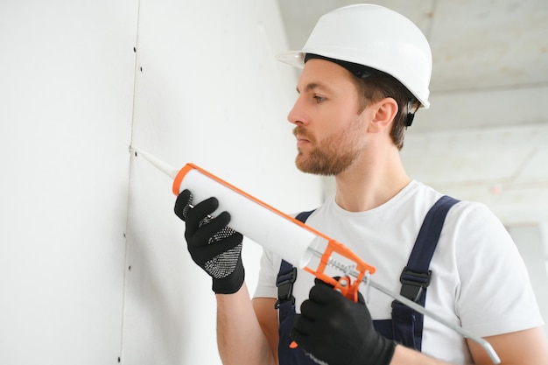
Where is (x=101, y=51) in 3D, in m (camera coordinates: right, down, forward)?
(-0.30, -0.23, 0.88)

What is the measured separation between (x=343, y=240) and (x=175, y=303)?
42 centimetres

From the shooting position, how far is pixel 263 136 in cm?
220

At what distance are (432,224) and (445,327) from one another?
0.21m

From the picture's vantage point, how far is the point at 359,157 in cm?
129

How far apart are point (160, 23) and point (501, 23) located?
286cm

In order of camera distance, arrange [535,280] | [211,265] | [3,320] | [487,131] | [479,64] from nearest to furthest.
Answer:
1. [3,320]
2. [211,265]
3. [479,64]
4. [487,131]
5. [535,280]

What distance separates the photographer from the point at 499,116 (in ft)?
14.5

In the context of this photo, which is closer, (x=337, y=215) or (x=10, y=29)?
(x=10, y=29)

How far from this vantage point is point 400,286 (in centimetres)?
108

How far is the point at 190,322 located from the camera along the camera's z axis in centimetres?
124

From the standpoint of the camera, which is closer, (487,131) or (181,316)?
(181,316)

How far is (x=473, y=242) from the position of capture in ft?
3.47

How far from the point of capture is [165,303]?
110 cm

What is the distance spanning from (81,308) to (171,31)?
70 centimetres

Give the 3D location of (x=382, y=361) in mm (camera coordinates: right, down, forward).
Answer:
(183, 299, 858)

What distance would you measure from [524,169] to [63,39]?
5926 millimetres

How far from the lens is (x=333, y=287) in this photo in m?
0.90

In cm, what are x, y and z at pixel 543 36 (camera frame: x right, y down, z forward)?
(185, -101, 352)

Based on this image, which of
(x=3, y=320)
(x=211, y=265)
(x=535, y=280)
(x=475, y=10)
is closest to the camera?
(x=3, y=320)

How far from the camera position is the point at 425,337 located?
1.03 m

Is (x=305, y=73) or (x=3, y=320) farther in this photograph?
(x=305, y=73)

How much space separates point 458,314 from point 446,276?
8 cm
